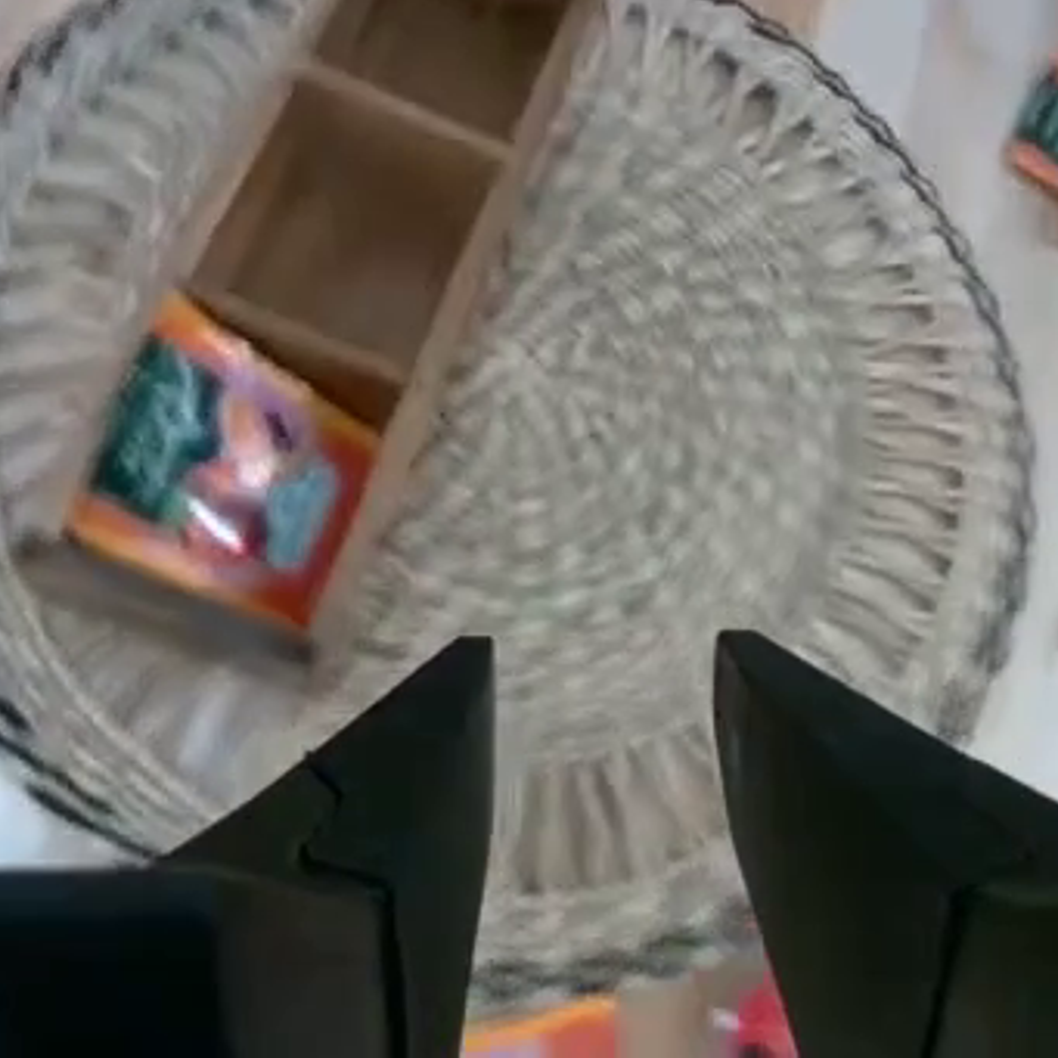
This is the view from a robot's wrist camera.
<question>To move the orange tea packet at (215, 504) farther from the middle of the picture, which way would it have to go, right or left?</question>
<answer>Left</answer>
<question>Should a rope on the orange tea packet at (215, 504) be pulled leftwards to centre it in the frame?</question>
<answer>No</answer>
